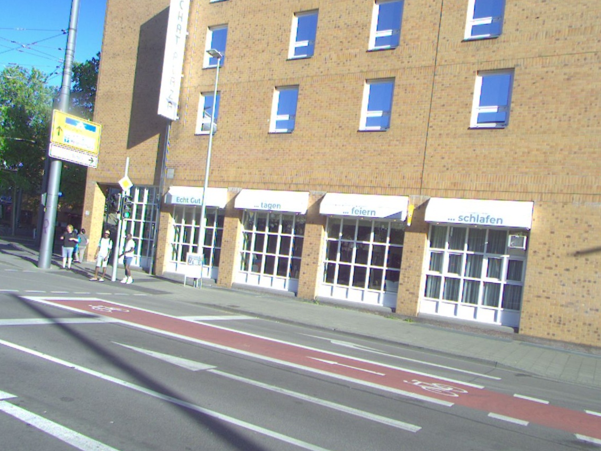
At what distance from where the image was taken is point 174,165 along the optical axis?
76.6ft

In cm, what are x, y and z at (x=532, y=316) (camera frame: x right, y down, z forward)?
(680, 258, 1533)

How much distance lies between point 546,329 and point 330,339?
23.5ft

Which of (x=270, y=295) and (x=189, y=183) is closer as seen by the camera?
(x=270, y=295)

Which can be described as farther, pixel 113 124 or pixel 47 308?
pixel 113 124

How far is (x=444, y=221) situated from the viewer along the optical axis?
1662cm

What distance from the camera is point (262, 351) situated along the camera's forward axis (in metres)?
9.15

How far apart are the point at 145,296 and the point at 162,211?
7.86 meters

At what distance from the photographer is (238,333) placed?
10828mm

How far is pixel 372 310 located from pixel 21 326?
11848mm

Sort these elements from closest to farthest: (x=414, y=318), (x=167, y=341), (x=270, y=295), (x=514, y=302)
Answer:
(x=167, y=341) < (x=514, y=302) < (x=414, y=318) < (x=270, y=295)

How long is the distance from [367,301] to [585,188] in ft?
24.5

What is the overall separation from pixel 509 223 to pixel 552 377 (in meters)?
5.85

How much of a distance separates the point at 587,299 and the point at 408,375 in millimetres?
8676

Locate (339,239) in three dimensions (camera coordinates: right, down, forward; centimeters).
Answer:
(163, 57, 2196)

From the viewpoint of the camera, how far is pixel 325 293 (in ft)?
62.9

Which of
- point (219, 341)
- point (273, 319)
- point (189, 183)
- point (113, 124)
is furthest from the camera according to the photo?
point (113, 124)

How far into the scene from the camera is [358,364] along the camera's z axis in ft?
30.0

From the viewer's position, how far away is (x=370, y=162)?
18.6 m

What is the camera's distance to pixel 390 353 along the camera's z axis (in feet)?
36.3

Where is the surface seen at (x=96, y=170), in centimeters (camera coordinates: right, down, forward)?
(-1006, -262, 2608)

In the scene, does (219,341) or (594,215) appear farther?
(594,215)

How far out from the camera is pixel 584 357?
1358cm
